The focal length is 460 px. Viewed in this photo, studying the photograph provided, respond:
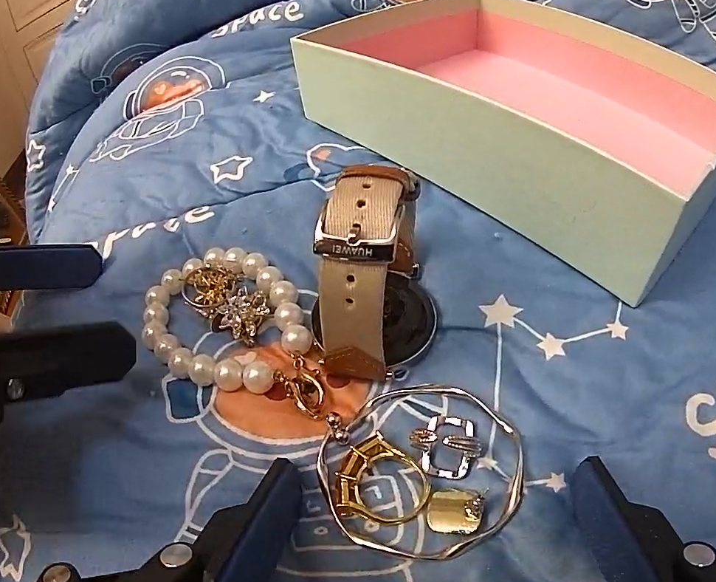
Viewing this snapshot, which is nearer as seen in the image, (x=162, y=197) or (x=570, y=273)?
(x=570, y=273)

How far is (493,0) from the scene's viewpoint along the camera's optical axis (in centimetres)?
25.3

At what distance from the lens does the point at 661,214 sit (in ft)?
0.349

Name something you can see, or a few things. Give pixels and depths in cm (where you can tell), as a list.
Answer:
- pearl bracelet [214, 368]
- beige strap [362, 271]: 10.5 cm
- thin bangle [514, 456]

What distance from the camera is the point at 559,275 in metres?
0.147

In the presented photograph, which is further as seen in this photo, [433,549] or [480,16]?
[480,16]

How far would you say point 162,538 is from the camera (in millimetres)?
102

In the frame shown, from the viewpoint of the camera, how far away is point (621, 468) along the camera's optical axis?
10.0cm

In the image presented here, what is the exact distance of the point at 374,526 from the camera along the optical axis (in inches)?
4.04

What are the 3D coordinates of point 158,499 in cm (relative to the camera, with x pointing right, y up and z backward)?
(-5.9, -5.6, -11.0)

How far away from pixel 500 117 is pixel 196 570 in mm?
150

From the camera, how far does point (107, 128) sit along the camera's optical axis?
277 mm

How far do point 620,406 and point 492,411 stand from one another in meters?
0.039

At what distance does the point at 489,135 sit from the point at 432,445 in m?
0.103

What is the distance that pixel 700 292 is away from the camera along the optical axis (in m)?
0.133

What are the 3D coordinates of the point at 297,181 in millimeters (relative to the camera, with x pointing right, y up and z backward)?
(-28, 50, -202)

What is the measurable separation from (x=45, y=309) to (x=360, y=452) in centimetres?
15.4

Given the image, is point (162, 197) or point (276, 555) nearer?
point (276, 555)
